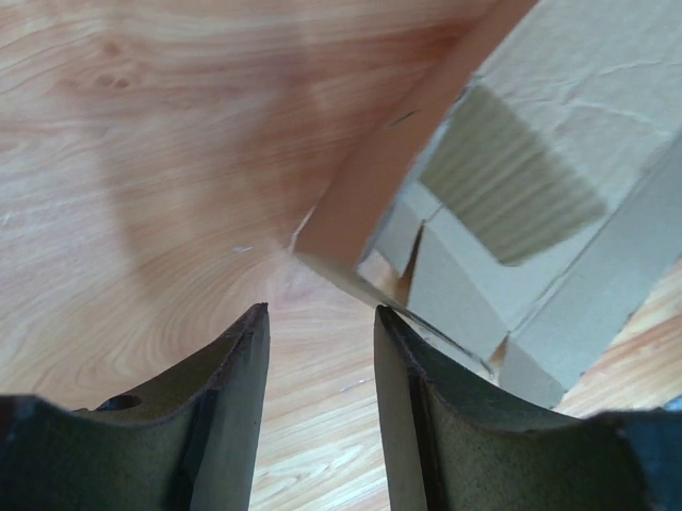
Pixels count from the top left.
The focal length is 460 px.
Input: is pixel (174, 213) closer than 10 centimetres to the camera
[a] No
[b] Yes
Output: [a]
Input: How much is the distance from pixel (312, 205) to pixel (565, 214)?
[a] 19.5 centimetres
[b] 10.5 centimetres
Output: [b]
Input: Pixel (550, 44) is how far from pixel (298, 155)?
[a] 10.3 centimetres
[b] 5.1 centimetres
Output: [a]
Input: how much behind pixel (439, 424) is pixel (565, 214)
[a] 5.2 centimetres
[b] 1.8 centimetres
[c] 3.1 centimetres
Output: [a]
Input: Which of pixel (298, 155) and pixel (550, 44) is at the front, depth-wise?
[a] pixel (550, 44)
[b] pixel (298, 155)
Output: [a]
